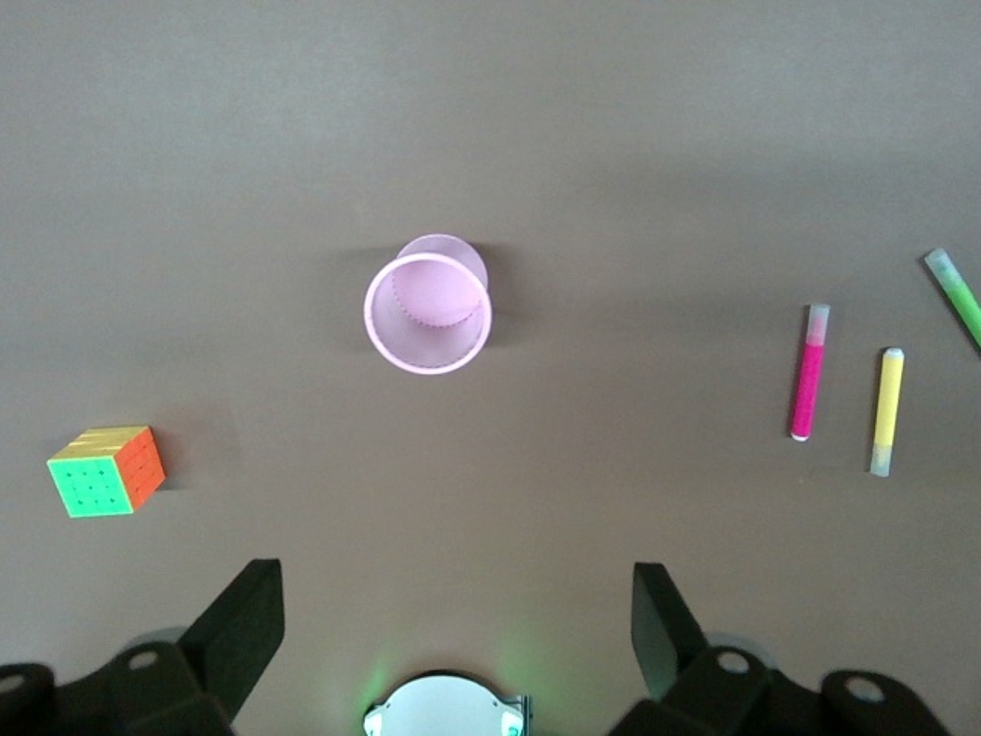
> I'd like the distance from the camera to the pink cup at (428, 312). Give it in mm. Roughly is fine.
514 millimetres
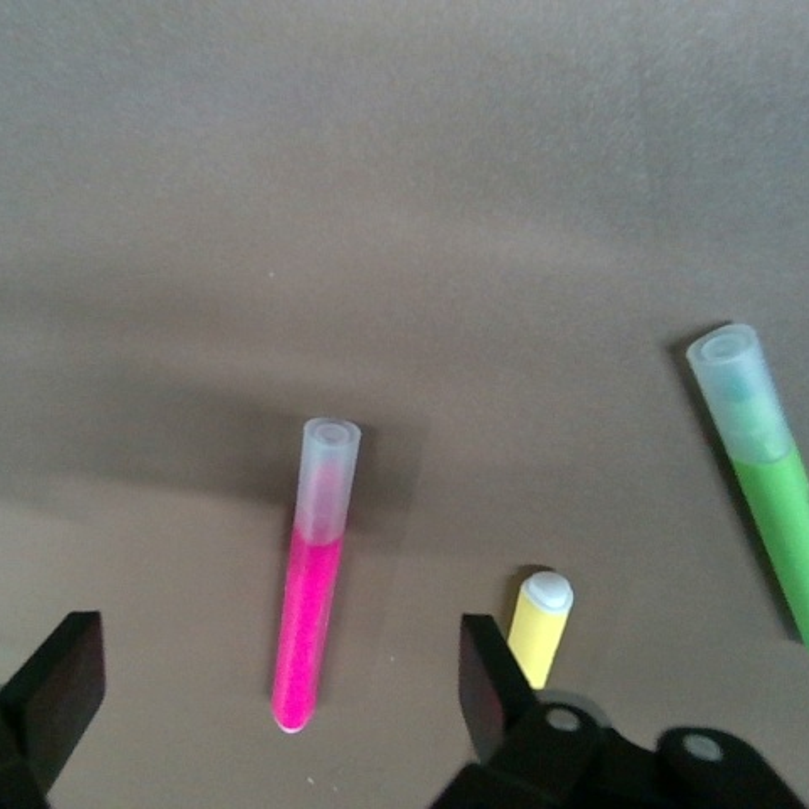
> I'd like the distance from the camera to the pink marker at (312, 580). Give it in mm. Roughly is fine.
202 millimetres
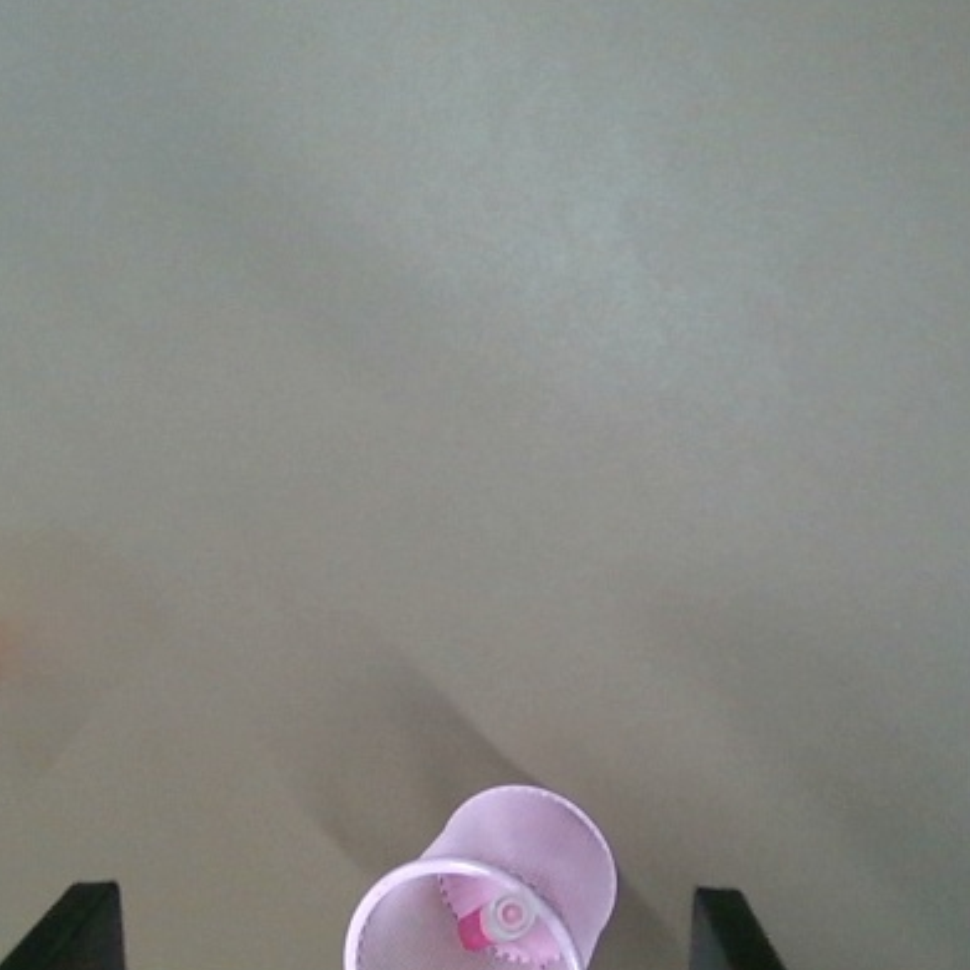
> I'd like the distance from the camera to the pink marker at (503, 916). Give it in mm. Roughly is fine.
428 millimetres
